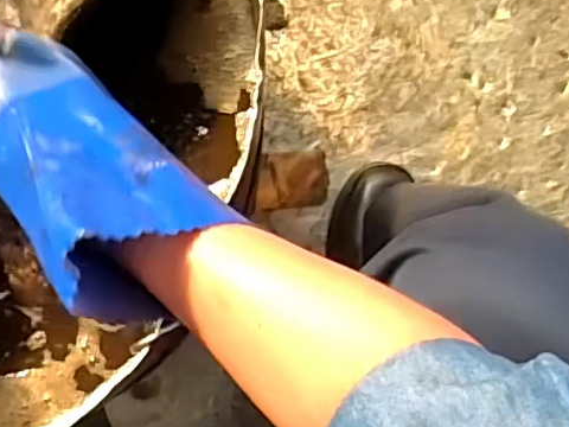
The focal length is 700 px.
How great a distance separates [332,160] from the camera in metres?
0.77

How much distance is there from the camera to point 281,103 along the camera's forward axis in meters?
0.77

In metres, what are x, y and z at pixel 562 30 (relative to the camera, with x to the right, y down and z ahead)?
(0.301, -0.194, 0.828)

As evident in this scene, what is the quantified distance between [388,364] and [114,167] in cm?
14.3

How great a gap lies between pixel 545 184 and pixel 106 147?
0.59m

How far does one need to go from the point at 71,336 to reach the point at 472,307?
11.00 inches

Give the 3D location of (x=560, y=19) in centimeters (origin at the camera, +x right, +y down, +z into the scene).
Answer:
(29.7, -20.5, 82.6)

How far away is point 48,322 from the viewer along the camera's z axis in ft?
1.52

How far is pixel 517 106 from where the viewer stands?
805 mm

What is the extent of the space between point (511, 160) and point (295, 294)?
570mm

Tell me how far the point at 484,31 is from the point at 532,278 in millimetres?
551

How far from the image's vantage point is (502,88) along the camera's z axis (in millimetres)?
807

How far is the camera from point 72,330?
18.37 inches

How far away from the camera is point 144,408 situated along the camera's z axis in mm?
715

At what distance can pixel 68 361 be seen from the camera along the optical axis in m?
0.46

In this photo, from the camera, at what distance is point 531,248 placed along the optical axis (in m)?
0.33

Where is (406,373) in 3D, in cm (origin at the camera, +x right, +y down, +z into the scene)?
(4.2, 5.7, 24.6)
